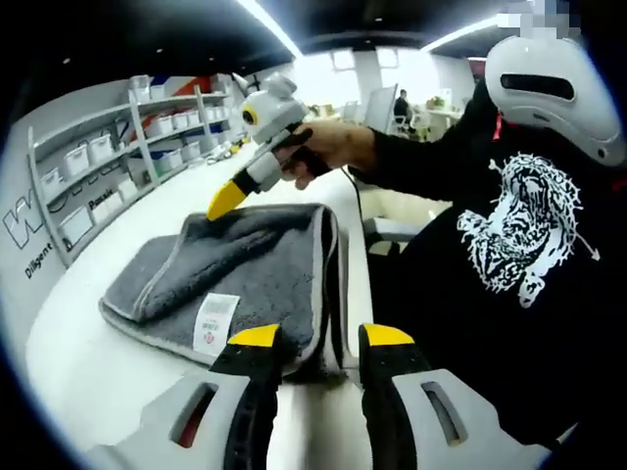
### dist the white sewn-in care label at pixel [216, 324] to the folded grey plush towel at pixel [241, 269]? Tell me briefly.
Straight line: 5.9 centimetres.

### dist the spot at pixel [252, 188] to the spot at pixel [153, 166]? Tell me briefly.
Straight line: 266.1 centimetres.

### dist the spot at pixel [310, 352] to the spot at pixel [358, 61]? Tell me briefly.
Straight line: 625.5 centimetres.

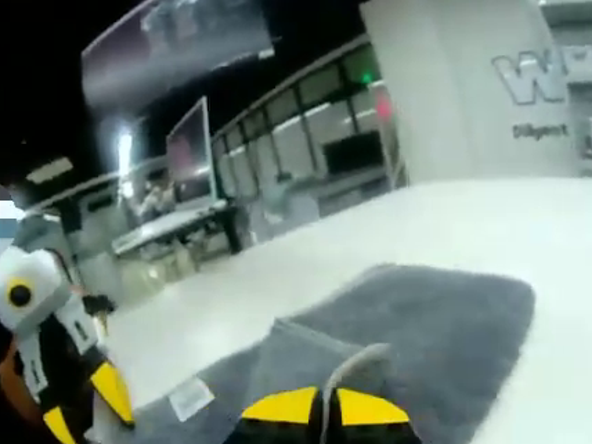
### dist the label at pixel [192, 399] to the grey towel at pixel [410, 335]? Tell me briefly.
Straight line: 19.1 centimetres.

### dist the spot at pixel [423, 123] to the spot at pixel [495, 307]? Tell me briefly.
Straight line: 271.1 centimetres.

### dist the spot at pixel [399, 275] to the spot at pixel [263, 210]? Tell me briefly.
Straight line: 242.3 centimetres.

